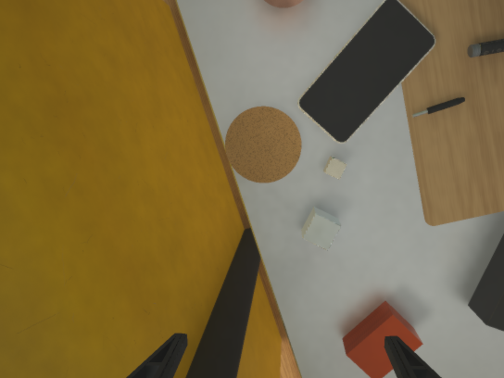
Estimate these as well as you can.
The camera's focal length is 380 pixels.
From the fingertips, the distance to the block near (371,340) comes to 0.341 m.
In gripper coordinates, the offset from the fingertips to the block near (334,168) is 0.055 m right, 0.032 m up and 0.291 m forward.
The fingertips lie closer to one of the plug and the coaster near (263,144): the coaster.
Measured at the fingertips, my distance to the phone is 0.343 m.
